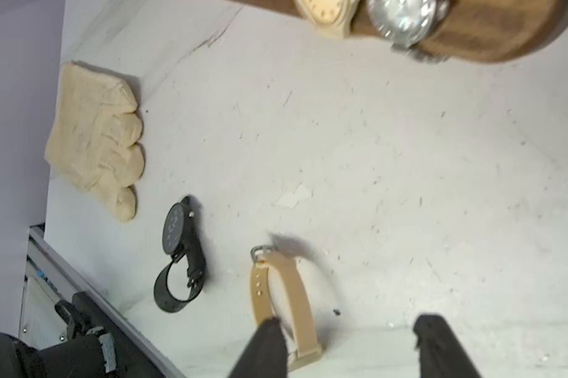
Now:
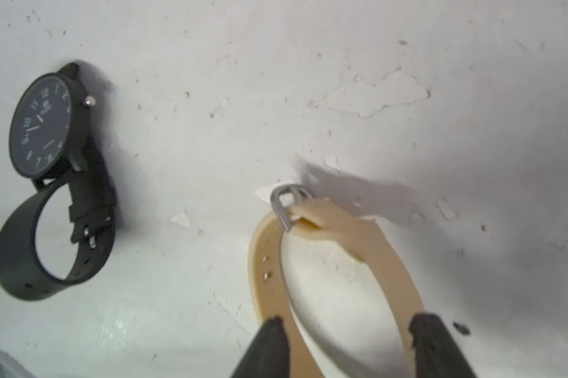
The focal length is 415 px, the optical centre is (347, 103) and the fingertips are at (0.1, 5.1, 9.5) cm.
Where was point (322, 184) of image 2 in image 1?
[279, 243]
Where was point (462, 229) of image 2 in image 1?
[331, 259]
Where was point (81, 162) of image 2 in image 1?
[188, 244]
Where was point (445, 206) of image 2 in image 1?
[324, 248]
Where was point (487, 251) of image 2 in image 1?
[341, 269]
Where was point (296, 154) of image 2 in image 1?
[268, 230]
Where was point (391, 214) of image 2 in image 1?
[305, 255]
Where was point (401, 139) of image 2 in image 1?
[305, 217]
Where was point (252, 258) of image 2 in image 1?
[250, 286]
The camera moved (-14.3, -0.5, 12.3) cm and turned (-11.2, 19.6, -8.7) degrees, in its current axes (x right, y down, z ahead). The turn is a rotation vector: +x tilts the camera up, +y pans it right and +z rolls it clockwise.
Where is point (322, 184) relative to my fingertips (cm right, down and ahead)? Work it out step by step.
In image 1: (279, 243)
Lens distortion: small
Corrected for the turn = (279, 243) rotated by (11.2, -19.6, 8.7) degrees = (108, 145)
Parallax in x = 108 - 322 = -214 px
Pixels from centre = 108 - 347 = -239 px
Depth = (focal length * move right - pixels from centre * move ahead) / parallax = (415 * (-14.3) - (-239) * 12.3) / (-214) = (-5934.5 - (-2939.7)) / (-214) = -2994.8 / (-214) = 14.0 cm
Right of the camera: about -0.9 cm
Down from the camera: about 2.5 cm
Offset = (right, down, depth) - fingertips = (-0.9, 2.5, 14.0) - (0.1, 5.1, 9.5) = (-1.0, -2.6, 4.5) cm
Would the fingertips close on that exact spot? no
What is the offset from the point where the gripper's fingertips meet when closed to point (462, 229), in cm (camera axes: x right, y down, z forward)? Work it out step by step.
In image 1: (331, 259)
Lens distortion: small
Corrected for the turn = (331, 259) rotated by (11.2, -19.6, 8.7) degrees = (167, 165)
Parallax in x = 167 - 462 = -295 px
Pixels from centre = 167 - 347 = -180 px
Depth = (focal length * move right - pixels from centre * move ahead) / parallax = (415 * (-14.3) - (-180) * 12.3) / (-295) = (-5934.5 - (-2214)) / (-295) = -3720.5 / (-295) = 12.6 cm
Right of the camera: about 3.5 cm
Down from the camera: about 3.6 cm
Offset = (right, down, depth) - fingertips = (3.5, 3.6, 12.6) - (0.1, 5.1, 9.5) = (3.4, -1.5, 3.1) cm
Would the fingertips close on that exact spot? no
